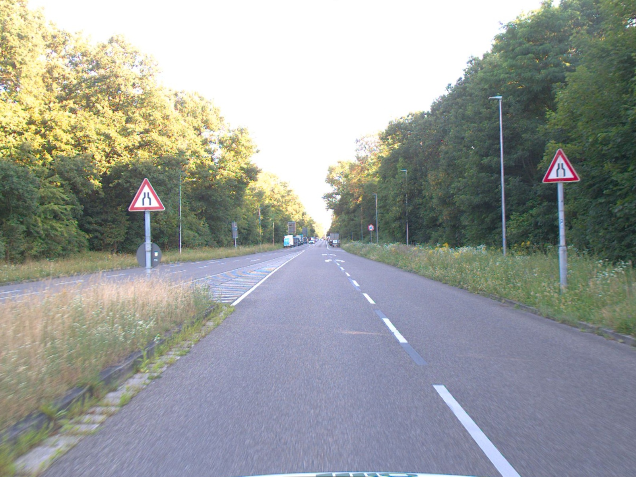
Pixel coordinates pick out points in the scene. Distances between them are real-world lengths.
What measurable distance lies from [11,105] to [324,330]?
1618 inches

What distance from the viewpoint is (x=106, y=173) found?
57832 mm

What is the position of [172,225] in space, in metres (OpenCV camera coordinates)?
(-15.28, -1.24, 67.77)

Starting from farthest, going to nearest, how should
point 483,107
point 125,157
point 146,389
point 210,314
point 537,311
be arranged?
point 125,157 > point 483,107 > point 537,311 > point 210,314 > point 146,389

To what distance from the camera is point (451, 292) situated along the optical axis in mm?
18980

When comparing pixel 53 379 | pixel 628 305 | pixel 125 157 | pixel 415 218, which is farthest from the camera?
pixel 415 218

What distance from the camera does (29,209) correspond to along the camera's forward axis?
43.5 m

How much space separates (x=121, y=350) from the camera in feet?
24.4

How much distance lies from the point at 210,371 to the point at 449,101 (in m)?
48.8

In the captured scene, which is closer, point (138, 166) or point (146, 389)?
point (146, 389)

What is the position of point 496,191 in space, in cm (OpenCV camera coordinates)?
(1047, -260, 3737)

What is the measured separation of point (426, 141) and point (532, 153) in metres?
29.0

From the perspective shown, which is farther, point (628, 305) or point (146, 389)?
point (628, 305)

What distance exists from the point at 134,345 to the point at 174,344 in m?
1.21

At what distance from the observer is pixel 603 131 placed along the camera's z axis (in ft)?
66.6

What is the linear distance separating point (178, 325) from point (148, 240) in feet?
209

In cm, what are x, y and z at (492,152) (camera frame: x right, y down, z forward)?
(983, -462, 3589)

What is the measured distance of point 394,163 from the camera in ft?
243

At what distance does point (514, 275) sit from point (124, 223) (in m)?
46.7

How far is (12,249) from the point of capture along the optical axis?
1699 inches

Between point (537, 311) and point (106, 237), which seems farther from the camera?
point (106, 237)

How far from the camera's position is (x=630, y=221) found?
20879 millimetres

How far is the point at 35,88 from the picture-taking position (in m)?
46.6
